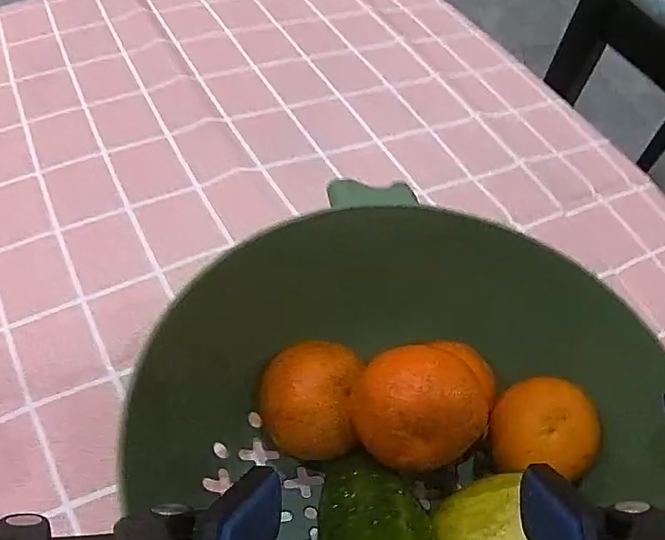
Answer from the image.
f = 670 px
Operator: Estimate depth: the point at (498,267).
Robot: The depth is 253 mm.
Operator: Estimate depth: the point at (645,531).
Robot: The depth is 86 mm.
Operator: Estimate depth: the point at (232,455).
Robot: The depth is 252 mm.
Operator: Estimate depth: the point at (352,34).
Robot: The depth is 468 mm.
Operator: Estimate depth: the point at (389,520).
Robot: The depth is 183 mm.
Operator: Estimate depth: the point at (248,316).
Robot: The depth is 234 mm.
